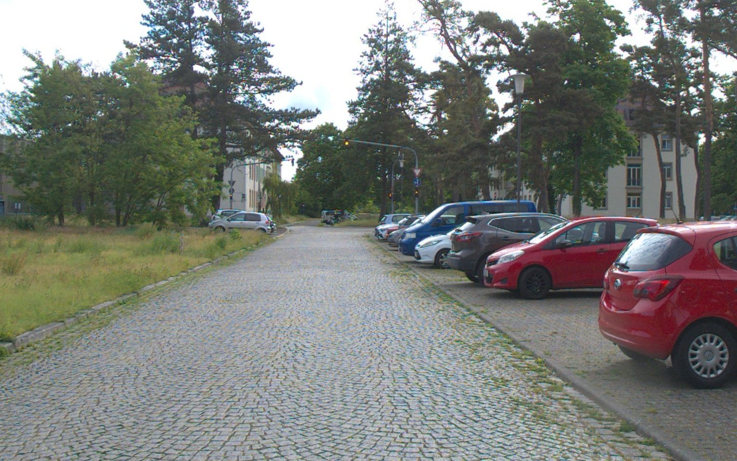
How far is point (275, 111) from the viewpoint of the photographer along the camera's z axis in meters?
73.9

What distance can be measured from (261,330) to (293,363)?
2.57 meters

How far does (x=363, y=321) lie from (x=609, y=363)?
386cm

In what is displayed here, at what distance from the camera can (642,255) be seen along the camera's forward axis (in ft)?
28.2

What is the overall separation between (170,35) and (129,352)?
2379 inches

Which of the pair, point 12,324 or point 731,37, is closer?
point 12,324

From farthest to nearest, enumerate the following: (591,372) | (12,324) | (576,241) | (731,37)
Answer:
(731,37)
(576,241)
(12,324)
(591,372)

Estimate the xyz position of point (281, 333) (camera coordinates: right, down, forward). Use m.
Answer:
(-1.12, 1.26, 10.41)

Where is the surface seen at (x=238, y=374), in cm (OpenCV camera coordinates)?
(-121, 129, 759)

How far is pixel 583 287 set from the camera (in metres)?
15.1

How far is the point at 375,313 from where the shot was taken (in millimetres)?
12387

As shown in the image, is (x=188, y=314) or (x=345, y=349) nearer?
(x=345, y=349)

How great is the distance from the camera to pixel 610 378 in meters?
7.82

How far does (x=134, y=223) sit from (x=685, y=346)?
4272 cm

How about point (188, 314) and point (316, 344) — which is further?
point (188, 314)

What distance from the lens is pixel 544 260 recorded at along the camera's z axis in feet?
49.1

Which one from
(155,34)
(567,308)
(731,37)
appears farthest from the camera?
(155,34)

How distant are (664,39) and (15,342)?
7281 cm

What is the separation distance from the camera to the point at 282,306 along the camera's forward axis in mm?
13159

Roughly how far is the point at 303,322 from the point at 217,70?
209 ft

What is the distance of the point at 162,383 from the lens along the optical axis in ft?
24.3

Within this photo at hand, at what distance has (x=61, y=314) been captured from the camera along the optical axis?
458 inches

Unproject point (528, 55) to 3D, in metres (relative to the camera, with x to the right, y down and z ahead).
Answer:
(10.02, -10.44, 49.59)
